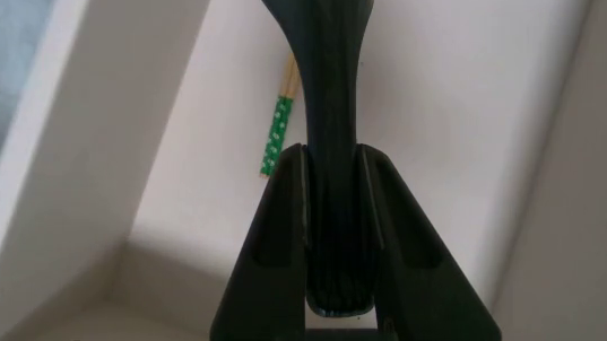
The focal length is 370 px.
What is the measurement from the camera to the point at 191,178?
35.0cm

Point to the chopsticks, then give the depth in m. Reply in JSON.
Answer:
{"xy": [276, 138], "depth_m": 0.343}

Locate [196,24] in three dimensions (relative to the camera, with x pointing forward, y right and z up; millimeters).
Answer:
(339, -99, 135)

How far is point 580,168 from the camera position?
0.253m

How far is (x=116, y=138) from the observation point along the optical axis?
11.27 inches

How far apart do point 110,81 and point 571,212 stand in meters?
0.331

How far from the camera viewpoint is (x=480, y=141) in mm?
335

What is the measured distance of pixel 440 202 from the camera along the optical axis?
337mm

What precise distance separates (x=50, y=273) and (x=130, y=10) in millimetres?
194

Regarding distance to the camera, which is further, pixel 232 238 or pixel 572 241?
pixel 232 238

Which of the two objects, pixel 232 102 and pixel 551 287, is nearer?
pixel 551 287

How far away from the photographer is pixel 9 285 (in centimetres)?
23.2

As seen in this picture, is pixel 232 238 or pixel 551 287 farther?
pixel 232 238

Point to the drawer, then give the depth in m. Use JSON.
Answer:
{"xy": [454, 132], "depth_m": 0.337}

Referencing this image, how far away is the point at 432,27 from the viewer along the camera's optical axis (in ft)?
1.110

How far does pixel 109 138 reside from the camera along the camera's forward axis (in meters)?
0.277

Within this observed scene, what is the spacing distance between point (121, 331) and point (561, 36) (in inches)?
17.51

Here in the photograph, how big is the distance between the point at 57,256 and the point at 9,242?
1.91 inches

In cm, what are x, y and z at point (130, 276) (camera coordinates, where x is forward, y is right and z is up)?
(34.9, -16.3, -10.0)
